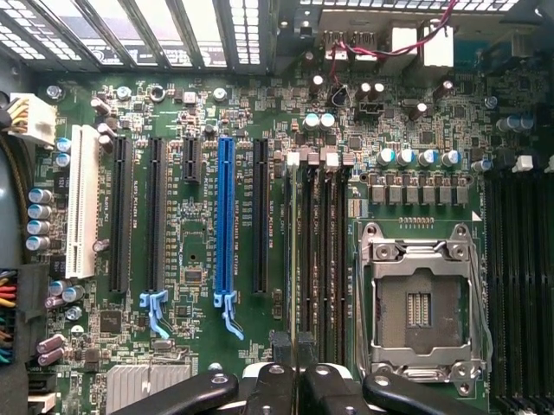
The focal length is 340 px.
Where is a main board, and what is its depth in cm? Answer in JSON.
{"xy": [196, 233], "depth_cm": 20.4}
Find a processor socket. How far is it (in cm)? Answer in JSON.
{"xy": [419, 303], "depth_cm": 20.4}
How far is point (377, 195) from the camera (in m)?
0.205
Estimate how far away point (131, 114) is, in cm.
20.7
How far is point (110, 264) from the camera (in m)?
0.193
